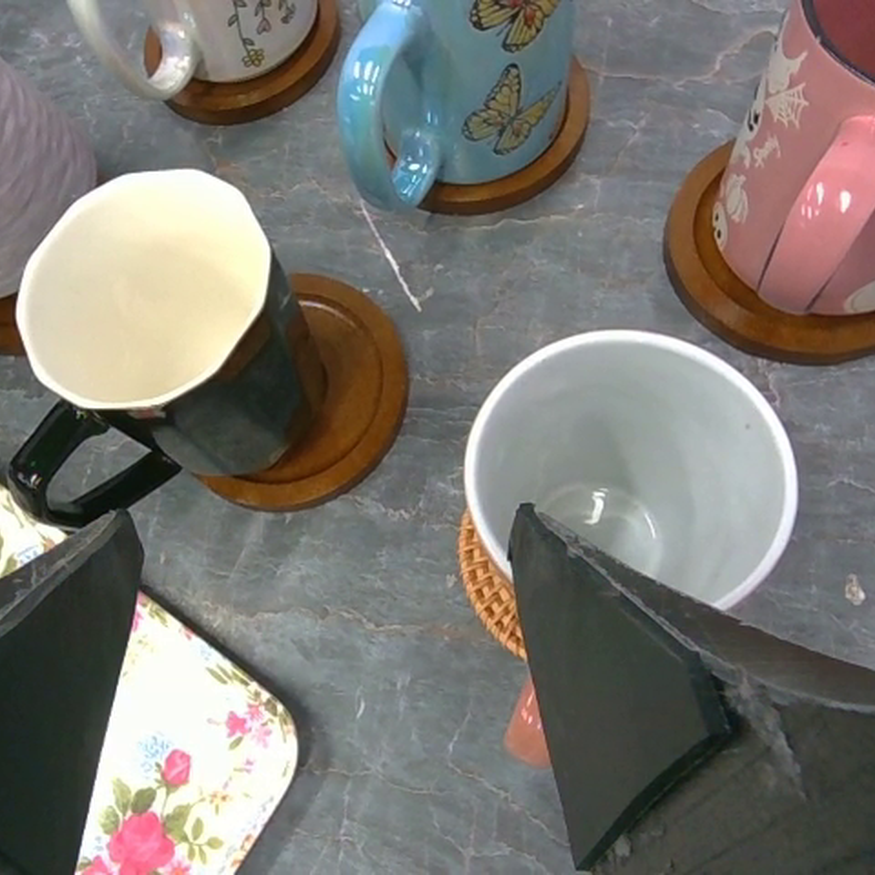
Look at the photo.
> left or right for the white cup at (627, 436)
right
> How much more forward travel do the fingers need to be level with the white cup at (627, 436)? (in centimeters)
8.4 centimeters
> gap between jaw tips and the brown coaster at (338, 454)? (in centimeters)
17.8 centimeters
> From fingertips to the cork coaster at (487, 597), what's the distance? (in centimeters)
16.9 centimeters
